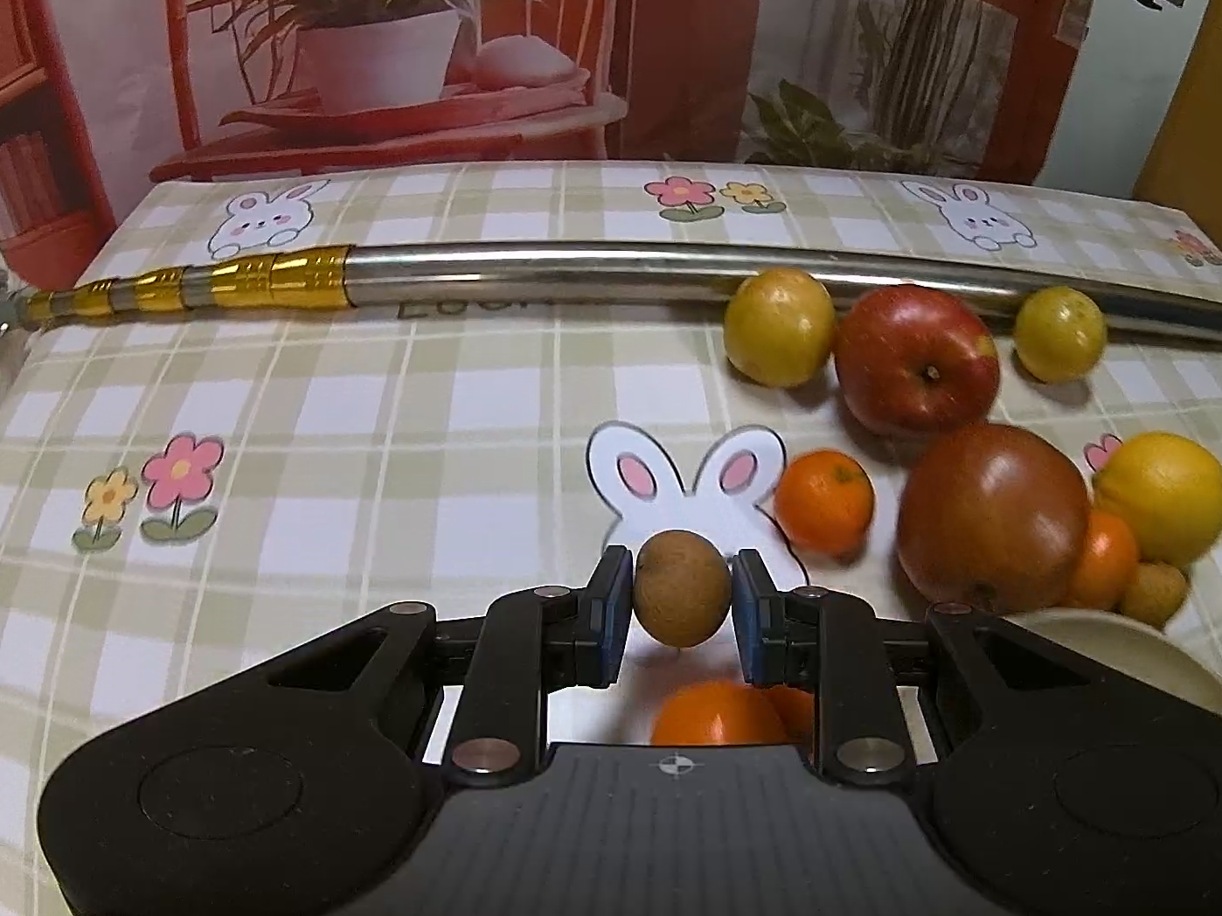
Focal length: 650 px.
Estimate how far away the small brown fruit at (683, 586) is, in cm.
14.3
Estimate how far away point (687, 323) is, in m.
0.289
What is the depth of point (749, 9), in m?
0.512
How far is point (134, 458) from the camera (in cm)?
20.7
